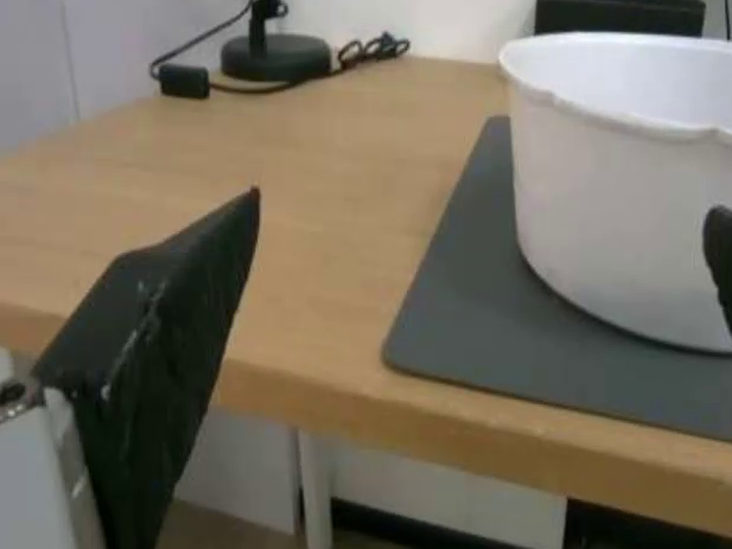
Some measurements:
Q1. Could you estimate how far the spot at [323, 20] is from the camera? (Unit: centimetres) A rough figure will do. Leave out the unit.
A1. 93

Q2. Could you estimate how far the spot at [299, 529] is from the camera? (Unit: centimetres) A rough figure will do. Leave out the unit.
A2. 125

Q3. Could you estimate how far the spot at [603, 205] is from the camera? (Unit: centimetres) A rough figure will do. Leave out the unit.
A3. 27

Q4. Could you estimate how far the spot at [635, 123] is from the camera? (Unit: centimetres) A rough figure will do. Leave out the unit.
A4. 24

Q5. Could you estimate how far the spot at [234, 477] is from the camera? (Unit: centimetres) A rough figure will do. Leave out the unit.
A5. 124

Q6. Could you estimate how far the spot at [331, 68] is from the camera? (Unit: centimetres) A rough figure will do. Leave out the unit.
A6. 79

